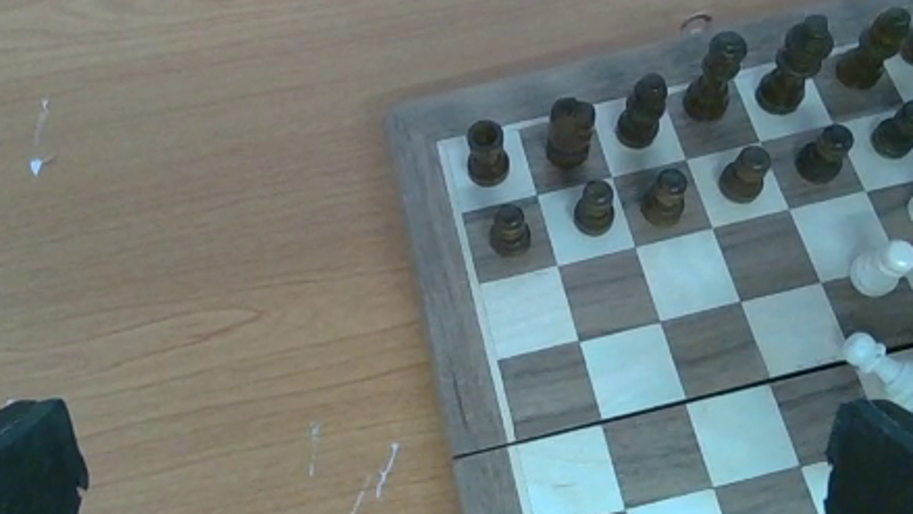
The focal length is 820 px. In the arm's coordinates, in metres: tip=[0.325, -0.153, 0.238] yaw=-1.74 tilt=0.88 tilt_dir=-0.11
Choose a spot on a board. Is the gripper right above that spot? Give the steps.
Board: pixel (631, 361)
Going straight down, the gripper lands at: (492, 511)
Error right in the image ≈ 0.051 m
Error up in the image ≈ 0.050 m
Image right, in the arm's axes = (cos(yaw), sin(yaw)) = (cos(-1.74), sin(-1.74)) = (-0.168, -0.986)
Image up, in the arm's axes = (-sin(yaw), cos(yaw)) = (0.986, -0.168)
Move = error right * image right + error up * image up = 0.051 * (-0.168, -0.986) + 0.050 * (0.986, -0.168) = (0.041, -0.059) m
Goal = tip + move = (0.325, -0.153) + (0.041, -0.059) = (0.366, -0.212) m
Length of the move = sqrt(0.041^2 + (-0.059)^2) = 0.072 m
Lined up (within 0.02 m)? 0.072 >= 0.02, so no
